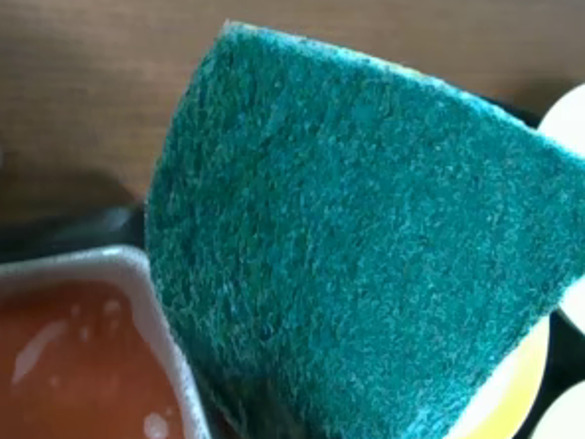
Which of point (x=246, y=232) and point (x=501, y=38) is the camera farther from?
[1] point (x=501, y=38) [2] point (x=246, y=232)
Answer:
1
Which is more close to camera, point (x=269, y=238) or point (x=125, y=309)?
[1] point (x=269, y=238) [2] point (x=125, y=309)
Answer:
1
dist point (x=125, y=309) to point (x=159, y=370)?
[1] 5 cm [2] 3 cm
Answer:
2
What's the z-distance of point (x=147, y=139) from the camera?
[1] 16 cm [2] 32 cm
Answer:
2
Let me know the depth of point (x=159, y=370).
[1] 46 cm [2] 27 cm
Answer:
2
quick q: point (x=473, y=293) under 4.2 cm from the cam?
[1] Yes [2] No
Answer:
2
